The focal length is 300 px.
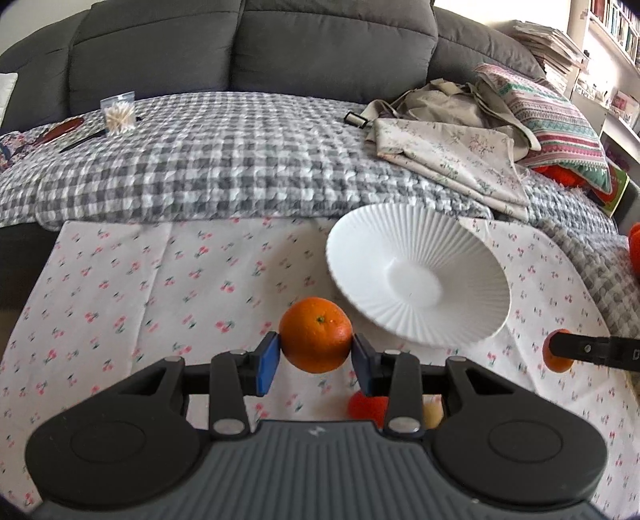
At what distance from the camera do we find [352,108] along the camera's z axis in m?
0.696

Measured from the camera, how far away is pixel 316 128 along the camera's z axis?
507mm

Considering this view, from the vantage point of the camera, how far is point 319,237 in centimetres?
37.0

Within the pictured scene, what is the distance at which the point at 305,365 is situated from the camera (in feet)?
0.466

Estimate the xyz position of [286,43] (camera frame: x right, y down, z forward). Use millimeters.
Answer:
(-83, -630, 655)

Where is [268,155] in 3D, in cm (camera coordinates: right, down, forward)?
(-6.7, -16.0, 39.9)

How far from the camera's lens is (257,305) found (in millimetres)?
294

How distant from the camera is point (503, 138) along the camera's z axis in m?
0.501

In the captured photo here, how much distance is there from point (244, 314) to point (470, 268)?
10.57 inches

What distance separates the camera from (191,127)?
1.489 ft

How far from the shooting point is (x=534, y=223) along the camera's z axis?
1.492ft

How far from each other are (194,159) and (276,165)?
0.118m

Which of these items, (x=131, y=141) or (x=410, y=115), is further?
(x=410, y=115)

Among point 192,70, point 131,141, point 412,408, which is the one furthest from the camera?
point 192,70

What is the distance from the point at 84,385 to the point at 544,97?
103.4cm

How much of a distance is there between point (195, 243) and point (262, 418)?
0.229 meters

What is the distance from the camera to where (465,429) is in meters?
0.054

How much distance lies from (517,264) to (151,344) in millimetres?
489

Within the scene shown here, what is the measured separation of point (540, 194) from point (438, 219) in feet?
1.124

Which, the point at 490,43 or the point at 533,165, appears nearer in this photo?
the point at 533,165

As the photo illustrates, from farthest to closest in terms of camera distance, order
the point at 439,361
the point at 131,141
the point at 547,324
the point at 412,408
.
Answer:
1. the point at 131,141
2. the point at 547,324
3. the point at 439,361
4. the point at 412,408

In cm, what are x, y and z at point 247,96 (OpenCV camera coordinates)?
(-17.9, -44.8, 67.0)

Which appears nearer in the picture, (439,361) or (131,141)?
(439,361)
